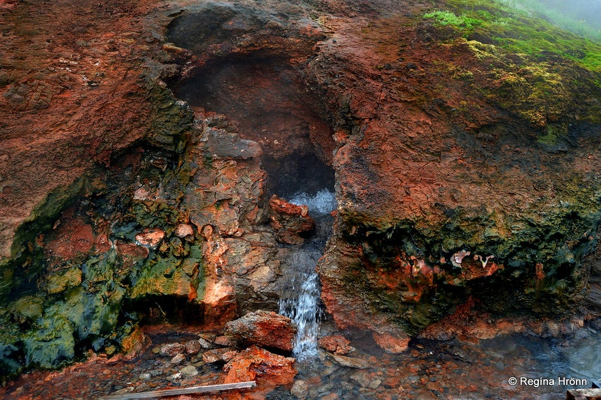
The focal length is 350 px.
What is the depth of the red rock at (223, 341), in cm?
559.4
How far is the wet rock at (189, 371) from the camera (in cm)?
509.8
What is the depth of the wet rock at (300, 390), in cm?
475.8
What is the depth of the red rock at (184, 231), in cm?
629.3
